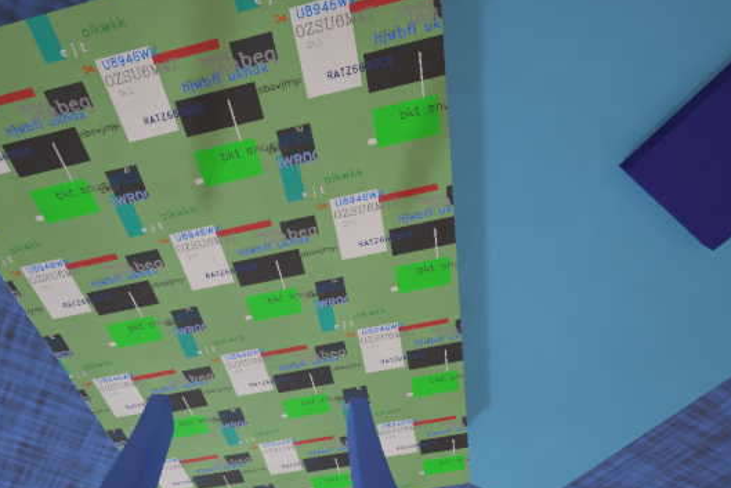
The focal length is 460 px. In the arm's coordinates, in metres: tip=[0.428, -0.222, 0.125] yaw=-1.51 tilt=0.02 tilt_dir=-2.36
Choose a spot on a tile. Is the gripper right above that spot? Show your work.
Tile: pixel (699, 161)
Spot straight below the gripper: (266, 335)
Error right in the picture ≈ 0.147 m
Error up in the picture ≈ 0.063 m
Picture right, in the arm's axes = (cos(yaw), sin(yaw)) = (cos(-1.51), sin(-1.51)) = (0.061, -0.998)
Picture up, in the arm's axes = (-sin(yaw), cos(yaw)) = (0.998, 0.061)
Move = error right * picture right + error up * picture up = 0.147 * (0.061, -0.998) + 0.063 * (0.998, 0.061) = (0.072, -0.143) m
Goal = tip + move = (0.428, -0.222) + (0.072, -0.143) = (0.500, -0.365) m
Length of the move = sqrt(0.072^2 + (-0.143)^2) = 0.160 m
Lined up (within 0.02 m)? 0.160 >= 0.02, so no
